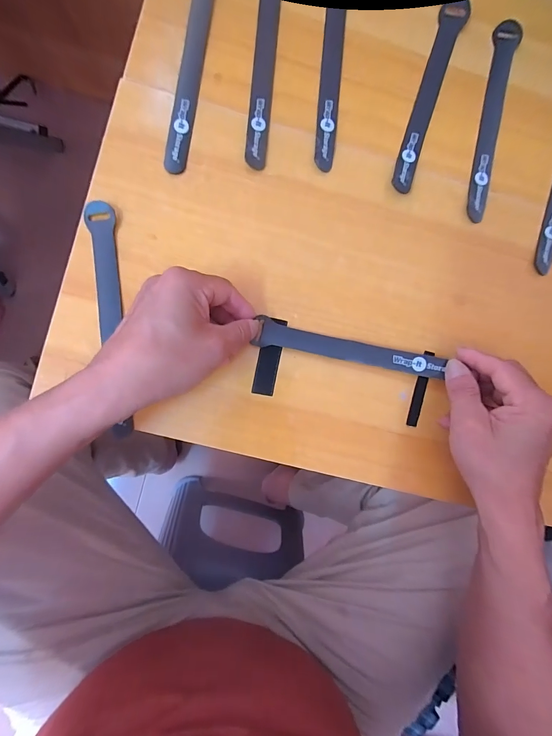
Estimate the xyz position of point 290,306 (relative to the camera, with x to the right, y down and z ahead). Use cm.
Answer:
(1.3, -5.6, 31.1)

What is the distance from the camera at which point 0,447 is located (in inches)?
7.52

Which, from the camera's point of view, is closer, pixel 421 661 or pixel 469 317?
pixel 469 317

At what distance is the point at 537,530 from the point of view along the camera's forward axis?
25.3 cm

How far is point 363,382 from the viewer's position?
312mm

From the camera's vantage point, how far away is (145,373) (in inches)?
8.30

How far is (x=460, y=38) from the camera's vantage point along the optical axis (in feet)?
1.08

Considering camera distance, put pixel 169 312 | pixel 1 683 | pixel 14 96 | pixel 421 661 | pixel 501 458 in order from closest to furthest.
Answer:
pixel 169 312, pixel 501 458, pixel 1 683, pixel 421 661, pixel 14 96

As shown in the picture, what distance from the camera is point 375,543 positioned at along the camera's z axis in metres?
0.40

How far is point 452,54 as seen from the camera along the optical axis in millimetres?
327

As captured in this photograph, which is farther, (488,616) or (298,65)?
(298,65)

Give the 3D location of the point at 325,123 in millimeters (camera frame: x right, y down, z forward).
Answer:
(45, -225, 313)

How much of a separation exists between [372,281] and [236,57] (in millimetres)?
239

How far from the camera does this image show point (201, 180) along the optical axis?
307 mm

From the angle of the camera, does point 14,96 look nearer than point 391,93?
No

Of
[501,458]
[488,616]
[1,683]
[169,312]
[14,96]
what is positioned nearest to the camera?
[169,312]

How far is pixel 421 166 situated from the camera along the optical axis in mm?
321

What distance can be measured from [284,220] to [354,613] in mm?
425

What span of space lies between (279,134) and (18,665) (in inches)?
21.36

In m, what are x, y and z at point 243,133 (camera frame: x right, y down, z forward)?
(-0.030, -0.212, 0.308)

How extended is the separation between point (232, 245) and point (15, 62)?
0.89 meters

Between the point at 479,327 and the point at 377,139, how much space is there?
20.3 cm

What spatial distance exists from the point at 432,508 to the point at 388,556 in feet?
0.24
